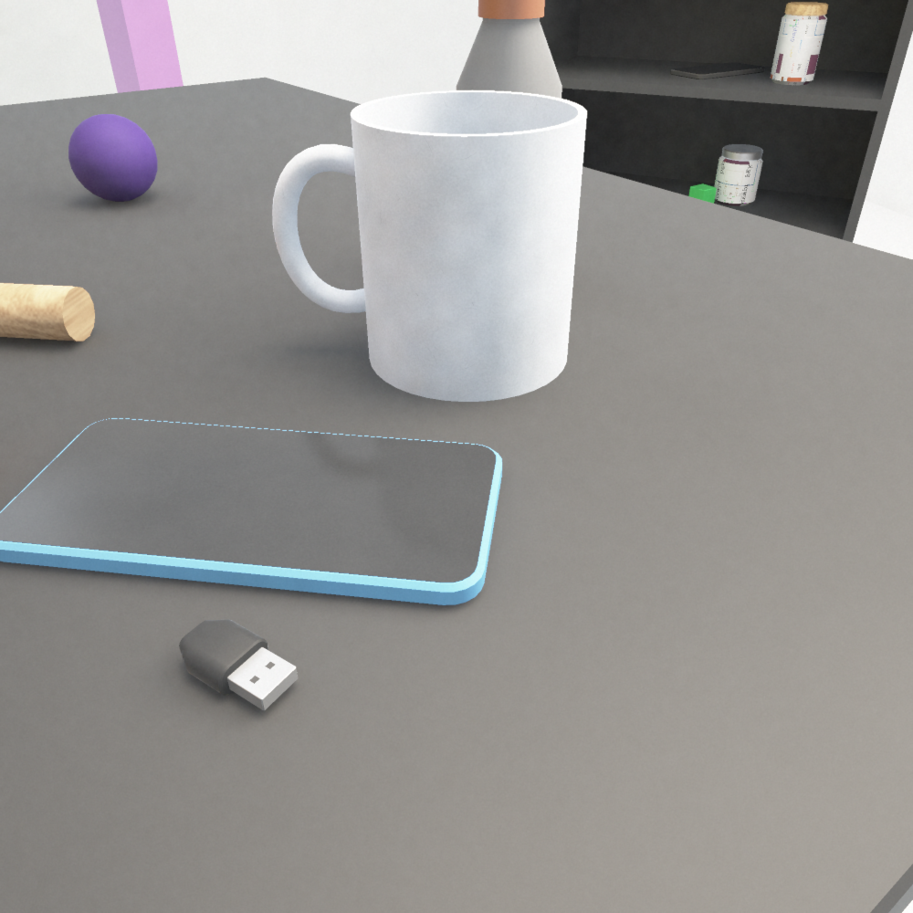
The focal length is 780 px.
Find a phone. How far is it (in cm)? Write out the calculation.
Position in the image: (264, 509)
Edges: (30, 482), (492, 527)
Apparent size = √((492 − 30)² + (527 − 482)²) = 464 px
Physical size ≈ 15.3 cm
Distance from the camera = focal length × physical size / apparent size = 780 × 15.3 / 464 = 25.7 cm
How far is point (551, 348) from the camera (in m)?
0.318
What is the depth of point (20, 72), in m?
2.552
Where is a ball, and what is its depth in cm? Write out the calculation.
Position in the image: (112, 157)
Edges: (84, 186), (141, 129)
Apparent size = √((141 − 84)² + (186 − 129)²) = 81 px
Physical size ≈ 5.5 cm
Distance from the camera = focal length × physical size / apparent size = 780 × 5.5 / 81 = 53.0 cm
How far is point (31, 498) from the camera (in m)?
0.249
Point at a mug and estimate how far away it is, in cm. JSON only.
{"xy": [455, 237], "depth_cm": 27.7}
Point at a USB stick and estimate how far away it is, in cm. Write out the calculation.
Position in the image: (236, 662)
Edges: (218, 691), (255, 634)
Apparent size = √((255 − 218)² + (691 − 634)²) = 68 px
Physical size ≈ 1.6 cm
Distance from the camera = focal length × physical size / apparent size = 780 × 1.6 / 68 = 18.4 cm
